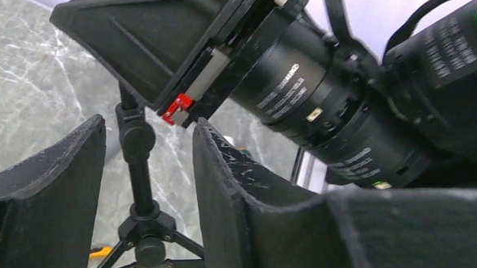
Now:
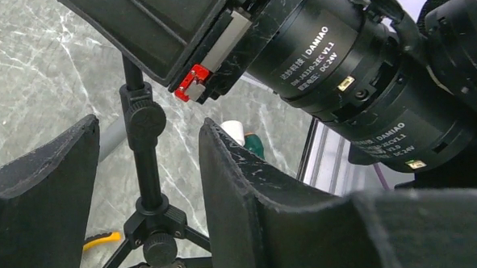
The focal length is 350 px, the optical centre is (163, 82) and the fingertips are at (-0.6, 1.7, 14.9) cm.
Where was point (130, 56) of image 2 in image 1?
[123, 82]
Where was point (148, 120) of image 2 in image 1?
[139, 139]
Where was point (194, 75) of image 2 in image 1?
[179, 103]
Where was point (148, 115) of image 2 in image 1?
[139, 134]
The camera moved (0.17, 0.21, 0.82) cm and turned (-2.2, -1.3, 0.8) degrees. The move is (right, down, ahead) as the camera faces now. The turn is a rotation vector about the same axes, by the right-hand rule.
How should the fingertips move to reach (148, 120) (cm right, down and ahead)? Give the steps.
Same point in image 1: (139, 139)
Lens distortion: small
Corrected for the turn = (139, 139) rotated by (2.2, 1.3, -0.8) degrees = (148, 125)
Shift in y = 125 - 120 = 5 px, too small to triangulate
Depth ≈ 19.3 cm
Right of the camera = (x - centre x) * depth / focal length = (148 - 163) * 19.3 / 350 = -0.8 cm
Down from the camera = (y - centre y) * depth / focal length = (120 - 82) * 19.3 / 350 = 2.1 cm
Offset = (right, down, depth) - fingertips = (-0.8, 2.1, 19.3) - (-0.6, 1.7, 14.9) = (-0.2, 0.4, 4.4) cm
Between the fingers? no
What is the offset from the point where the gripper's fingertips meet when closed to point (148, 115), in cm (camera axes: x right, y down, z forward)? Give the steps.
Same point in image 1: (139, 134)
Lens distortion: small
Corrected for the turn = (139, 134) rotated by (2.2, 1.3, -0.8) degrees = (148, 121)
Shift in y = 121 - 115 = 6 px, too small to triangulate
Depth ≈ 19.2 cm
Right of the camera = (x - centre x) * depth / focal length = (148 - 163) * 19.2 / 350 = -0.8 cm
Down from the camera = (y - centre y) * depth / focal length = (115 - 82) * 19.2 / 350 = 1.8 cm
Offset = (right, down, depth) - fingertips = (-0.8, 1.8, 19.2) - (-0.6, 1.7, 14.9) = (-0.2, 0.1, 4.3) cm
Between the fingers? no
